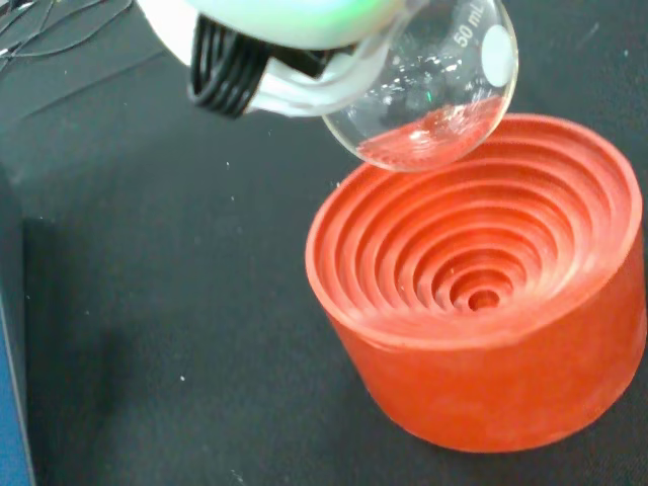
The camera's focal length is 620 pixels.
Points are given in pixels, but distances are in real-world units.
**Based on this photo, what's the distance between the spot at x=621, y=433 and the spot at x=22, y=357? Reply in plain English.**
The straight-line distance between the spot at x=621, y=433 and the spot at x=22, y=357 is 8.9 inches.

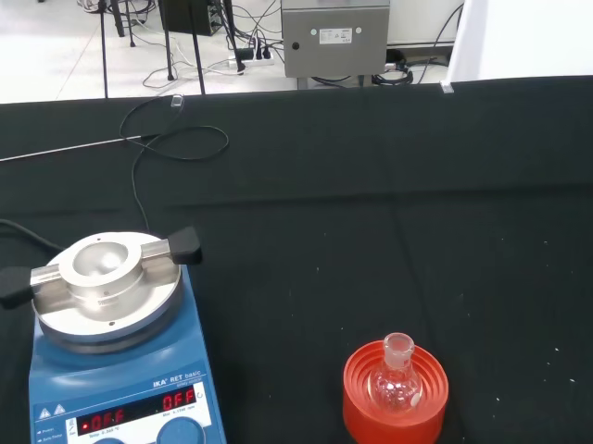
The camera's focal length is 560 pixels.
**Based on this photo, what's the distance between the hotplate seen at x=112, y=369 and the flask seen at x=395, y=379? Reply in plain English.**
The straight-line distance between the hotplate seen at x=112, y=369 and the flask seen at x=395, y=379 is 10.1 inches.

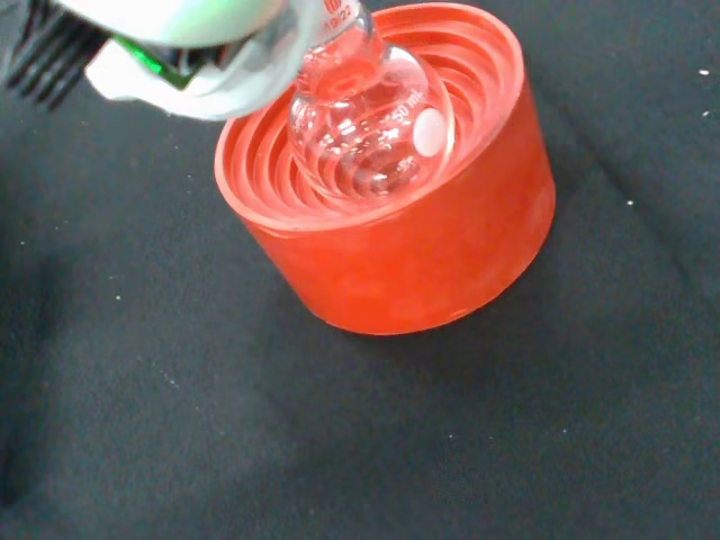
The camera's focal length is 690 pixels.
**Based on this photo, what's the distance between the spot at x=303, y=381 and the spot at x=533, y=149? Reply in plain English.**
The straight-line distance between the spot at x=303, y=381 and the spot at x=533, y=149 is 3.8 inches.

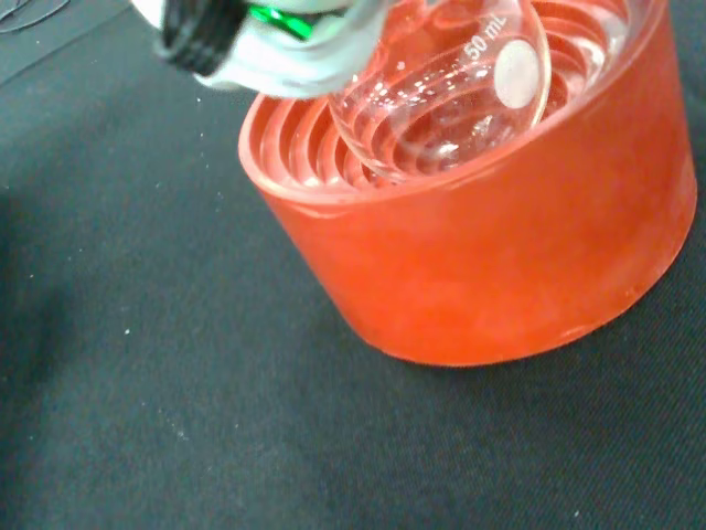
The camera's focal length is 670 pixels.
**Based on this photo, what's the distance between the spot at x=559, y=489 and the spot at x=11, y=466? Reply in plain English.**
The straight-line distance between the spot at x=559, y=489 and the spot at x=11, y=466 is 5.9 inches.

